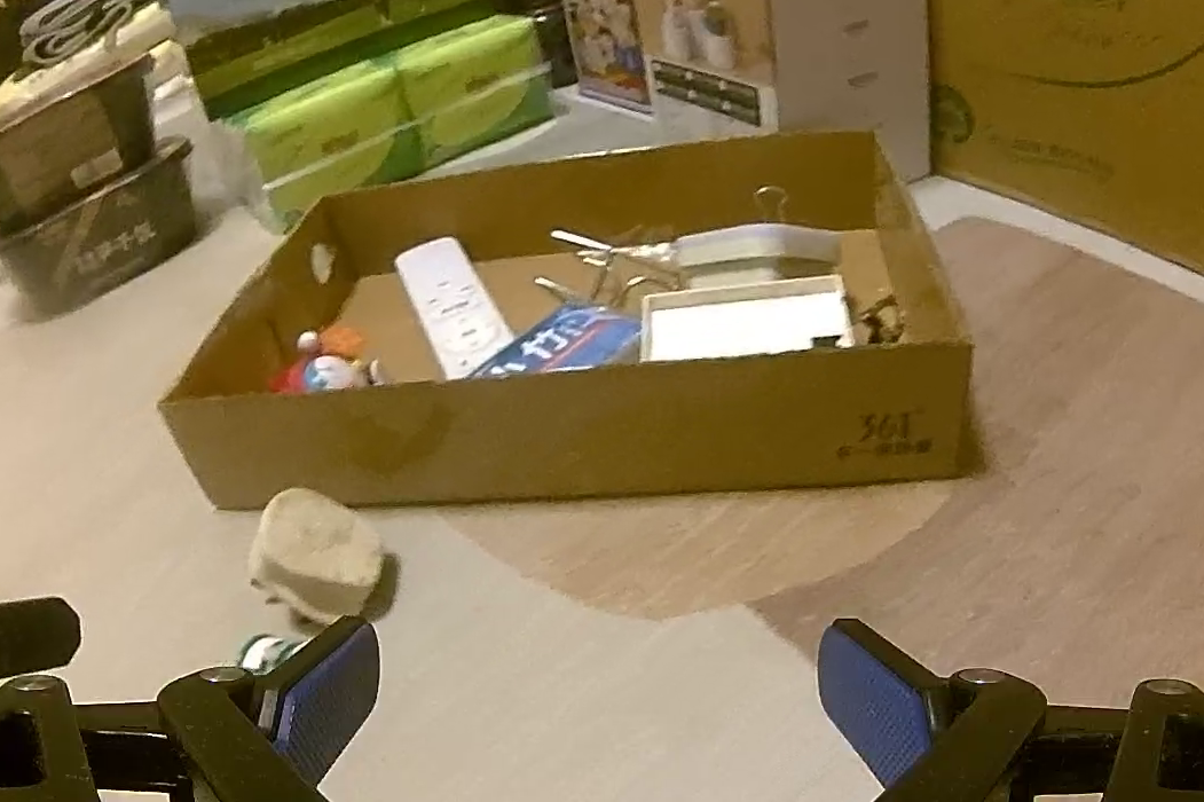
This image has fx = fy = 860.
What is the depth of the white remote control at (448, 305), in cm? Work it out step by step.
Actual size ≈ 3.9 cm
Edges: (420, 320), (485, 288)
Size in pixels = sqrt((485 - 420)^2 + (320 - 288)^2) = 72 px
Distance from the camera = focal length * actual size / size in pixels = 860 * 3.9 / 72 = 46.6 cm
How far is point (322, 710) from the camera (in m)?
0.10
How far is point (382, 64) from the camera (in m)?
0.63
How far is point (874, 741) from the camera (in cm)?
10.6
